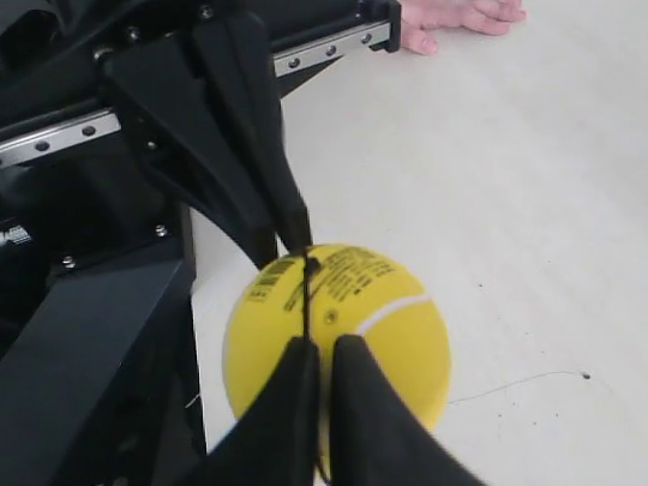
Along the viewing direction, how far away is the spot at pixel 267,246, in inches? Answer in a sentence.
Seen from the camera, the spot at pixel 267,246 lies at a depth of 6.8 in.
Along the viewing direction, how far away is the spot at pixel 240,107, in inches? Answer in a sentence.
Seen from the camera, the spot at pixel 240,107 lies at a depth of 6.9 in.
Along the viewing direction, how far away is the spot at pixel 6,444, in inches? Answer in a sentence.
Seen from the camera, the spot at pixel 6,444 lies at a depth of 14.1 in.
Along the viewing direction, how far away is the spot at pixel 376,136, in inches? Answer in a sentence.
Seen from the camera, the spot at pixel 376,136 lies at a depth of 19.9 in.
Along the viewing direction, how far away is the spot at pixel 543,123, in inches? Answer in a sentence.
Seen from the camera, the spot at pixel 543,123 lies at a depth of 18.3 in.
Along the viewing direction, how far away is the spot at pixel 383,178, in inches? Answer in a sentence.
Seen from the camera, the spot at pixel 383,178 lies at a depth of 18.2 in.
